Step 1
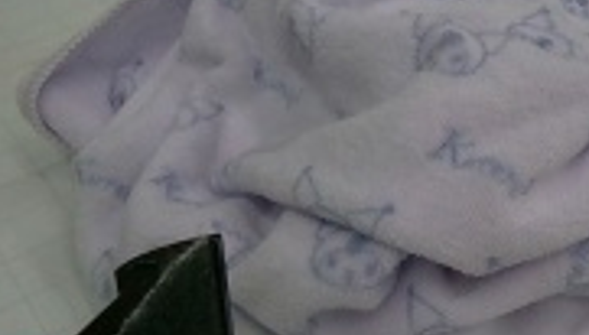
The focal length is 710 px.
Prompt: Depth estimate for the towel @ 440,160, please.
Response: 16.7 cm.

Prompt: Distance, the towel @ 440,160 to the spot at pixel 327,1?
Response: 6.8 cm.

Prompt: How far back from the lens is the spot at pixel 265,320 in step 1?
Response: 19.0 cm.

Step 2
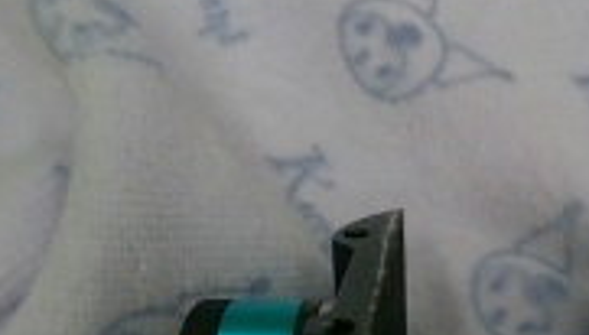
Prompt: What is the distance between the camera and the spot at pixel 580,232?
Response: 11.8 cm.

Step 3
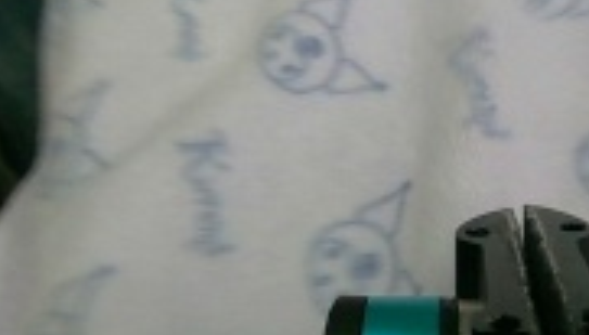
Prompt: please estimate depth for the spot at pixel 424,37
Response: 16.0 cm.

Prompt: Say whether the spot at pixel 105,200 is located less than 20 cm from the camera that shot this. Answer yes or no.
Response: Yes.

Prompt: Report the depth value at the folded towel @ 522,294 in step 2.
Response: 11.5 cm.

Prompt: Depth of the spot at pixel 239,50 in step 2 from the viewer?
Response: 16.5 cm.

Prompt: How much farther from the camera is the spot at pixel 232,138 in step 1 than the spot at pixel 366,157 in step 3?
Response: 7.9 cm.

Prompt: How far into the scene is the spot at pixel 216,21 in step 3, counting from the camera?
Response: 17.6 cm.

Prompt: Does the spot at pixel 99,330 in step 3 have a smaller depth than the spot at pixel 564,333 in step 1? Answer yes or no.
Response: Yes.

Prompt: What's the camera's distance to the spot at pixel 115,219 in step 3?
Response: 14.9 cm.

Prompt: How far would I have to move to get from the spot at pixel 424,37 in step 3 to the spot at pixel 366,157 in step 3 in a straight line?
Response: 3.6 cm.

